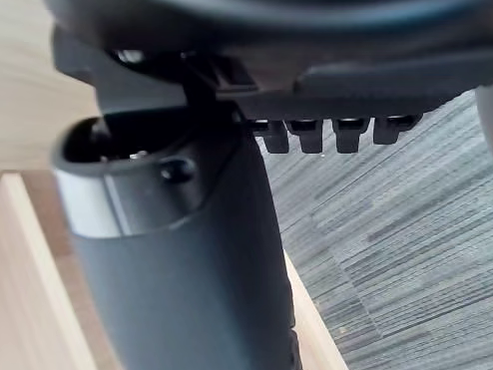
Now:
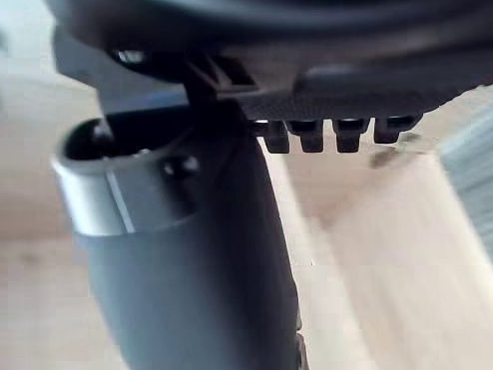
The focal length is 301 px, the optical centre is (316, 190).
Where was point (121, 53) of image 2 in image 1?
on the gripper
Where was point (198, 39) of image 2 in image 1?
on the gripper
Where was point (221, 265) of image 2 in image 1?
on the gripper
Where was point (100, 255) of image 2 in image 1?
on the gripper
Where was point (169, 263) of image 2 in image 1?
on the gripper
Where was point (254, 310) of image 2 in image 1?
on the gripper
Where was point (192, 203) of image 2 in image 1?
on the gripper
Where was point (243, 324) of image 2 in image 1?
on the gripper
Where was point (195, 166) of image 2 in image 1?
on the gripper
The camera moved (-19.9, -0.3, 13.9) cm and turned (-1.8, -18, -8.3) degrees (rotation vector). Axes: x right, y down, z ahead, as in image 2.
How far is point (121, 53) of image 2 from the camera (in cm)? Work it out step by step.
Same point in image 1: it moves with the camera, so can't triangulate
Depth by eye: about 5.0 cm
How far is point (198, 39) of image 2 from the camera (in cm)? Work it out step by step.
Same point in image 1: it moves with the camera, so can't triangulate
Depth by eye: about 4.7 cm
